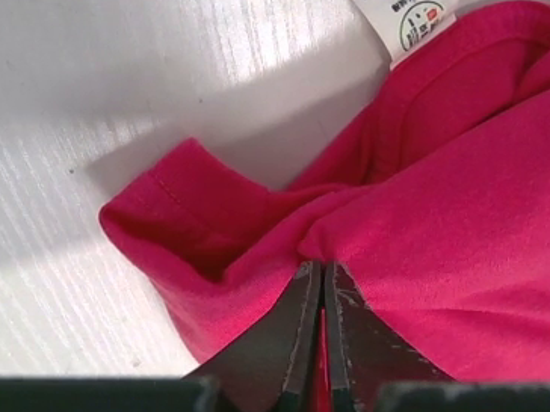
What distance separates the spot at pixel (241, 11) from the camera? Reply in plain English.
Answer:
The range from the camera to the spot at pixel (241, 11) is 6.0 inches.
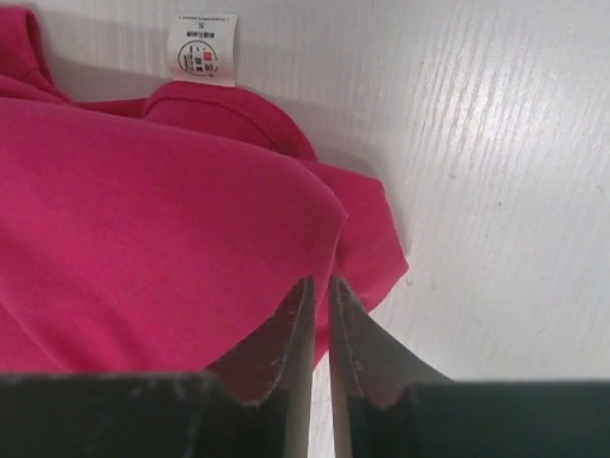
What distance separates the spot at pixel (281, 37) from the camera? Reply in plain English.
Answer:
The range from the camera to the spot at pixel (281, 37) is 7.4 inches.
